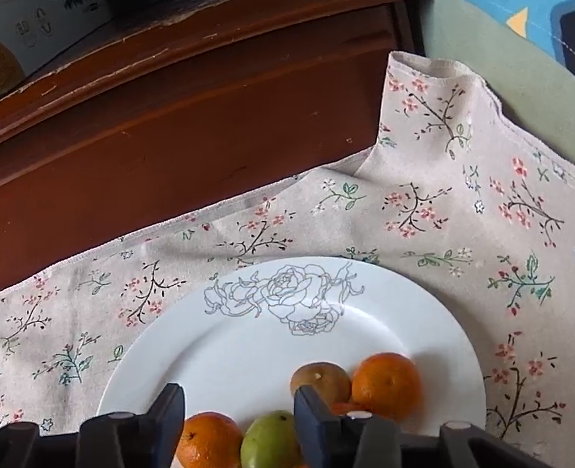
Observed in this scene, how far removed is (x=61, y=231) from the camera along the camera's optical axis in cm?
35.2

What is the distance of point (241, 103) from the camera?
12.67 inches

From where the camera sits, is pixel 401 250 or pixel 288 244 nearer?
pixel 401 250

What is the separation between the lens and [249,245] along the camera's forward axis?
335 millimetres

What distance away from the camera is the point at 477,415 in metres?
0.18

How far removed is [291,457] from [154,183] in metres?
0.24

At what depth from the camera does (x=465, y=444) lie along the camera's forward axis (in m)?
0.08

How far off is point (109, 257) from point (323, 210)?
0.18 m

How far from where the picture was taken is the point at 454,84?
264mm

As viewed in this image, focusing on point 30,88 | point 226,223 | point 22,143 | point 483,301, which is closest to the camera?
point 483,301

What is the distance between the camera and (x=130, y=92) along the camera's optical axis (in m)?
0.30

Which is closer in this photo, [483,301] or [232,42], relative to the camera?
[483,301]

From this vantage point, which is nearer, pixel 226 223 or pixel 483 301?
pixel 483 301

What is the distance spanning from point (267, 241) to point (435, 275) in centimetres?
12.6

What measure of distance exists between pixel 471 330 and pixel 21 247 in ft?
1.17

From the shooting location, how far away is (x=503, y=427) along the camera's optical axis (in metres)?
0.18

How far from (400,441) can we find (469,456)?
17 mm

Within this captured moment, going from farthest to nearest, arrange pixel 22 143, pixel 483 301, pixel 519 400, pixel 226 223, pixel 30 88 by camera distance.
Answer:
1. pixel 226 223
2. pixel 22 143
3. pixel 30 88
4. pixel 483 301
5. pixel 519 400

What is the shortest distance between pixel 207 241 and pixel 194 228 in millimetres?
20

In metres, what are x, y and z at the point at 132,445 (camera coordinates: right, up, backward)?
(-0.033, -0.045, -0.087)

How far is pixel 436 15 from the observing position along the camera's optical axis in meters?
0.29

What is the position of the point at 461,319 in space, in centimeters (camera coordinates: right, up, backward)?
(9.6, -4.4, -23.5)

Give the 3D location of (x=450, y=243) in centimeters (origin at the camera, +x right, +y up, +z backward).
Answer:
(10.6, -0.4, -28.5)
